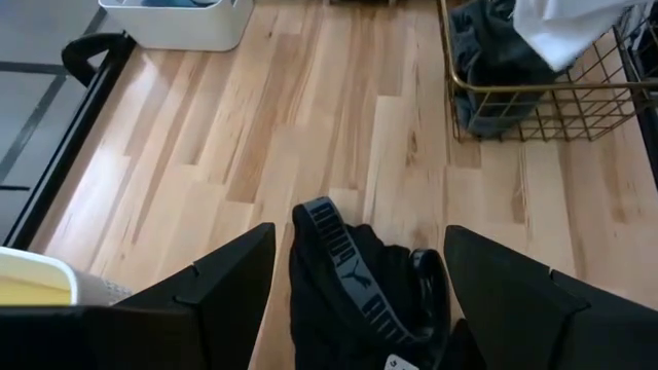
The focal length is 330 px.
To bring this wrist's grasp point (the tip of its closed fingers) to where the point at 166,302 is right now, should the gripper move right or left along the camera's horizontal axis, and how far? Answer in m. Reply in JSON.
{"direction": "left", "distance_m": 0.040}

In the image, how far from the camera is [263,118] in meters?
0.46

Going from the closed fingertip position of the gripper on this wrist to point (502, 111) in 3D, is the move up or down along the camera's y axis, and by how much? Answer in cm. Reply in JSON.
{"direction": "up", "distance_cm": 10.6}

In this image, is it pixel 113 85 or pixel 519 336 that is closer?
pixel 519 336

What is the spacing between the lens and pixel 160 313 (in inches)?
2.02

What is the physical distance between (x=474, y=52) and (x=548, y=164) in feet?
0.52

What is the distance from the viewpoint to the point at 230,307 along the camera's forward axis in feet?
0.23

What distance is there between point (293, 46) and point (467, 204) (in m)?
0.35

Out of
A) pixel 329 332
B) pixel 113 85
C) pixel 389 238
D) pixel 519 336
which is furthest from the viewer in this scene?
pixel 113 85

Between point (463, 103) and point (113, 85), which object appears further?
point (113, 85)

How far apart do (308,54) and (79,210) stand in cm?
38.2

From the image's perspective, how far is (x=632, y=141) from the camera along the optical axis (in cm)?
39.4

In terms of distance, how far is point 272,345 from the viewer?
0.34 meters

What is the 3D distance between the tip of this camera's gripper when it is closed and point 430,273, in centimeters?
22.0

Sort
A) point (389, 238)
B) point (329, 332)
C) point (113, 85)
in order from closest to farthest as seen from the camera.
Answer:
point (329, 332), point (389, 238), point (113, 85)

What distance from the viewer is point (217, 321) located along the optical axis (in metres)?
0.07

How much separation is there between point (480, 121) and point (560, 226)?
144 mm

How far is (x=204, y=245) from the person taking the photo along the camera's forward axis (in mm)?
392

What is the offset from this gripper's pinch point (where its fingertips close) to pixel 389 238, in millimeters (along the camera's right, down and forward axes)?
(55, 38, 264)

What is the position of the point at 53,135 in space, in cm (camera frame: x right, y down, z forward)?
(-137.2, -26.1, 163.0)

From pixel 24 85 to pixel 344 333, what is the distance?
2.37 m

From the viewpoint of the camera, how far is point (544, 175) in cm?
38.7

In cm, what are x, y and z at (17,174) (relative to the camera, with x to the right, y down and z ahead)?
(-147.1, -6.4, 154.8)

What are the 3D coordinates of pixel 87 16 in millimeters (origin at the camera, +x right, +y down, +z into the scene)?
(-1494, -1050, 2023)

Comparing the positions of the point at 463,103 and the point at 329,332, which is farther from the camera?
the point at 463,103

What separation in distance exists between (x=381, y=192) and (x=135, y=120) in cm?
37.4

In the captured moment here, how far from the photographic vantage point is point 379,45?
1.643ft
